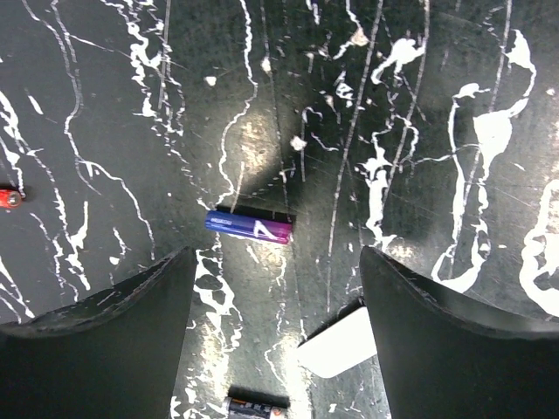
lateral correction for the purple battery located at [220, 222]: Left.
jaw tip to the reddish battery located at [10, 198] distance: 17 centimeters.
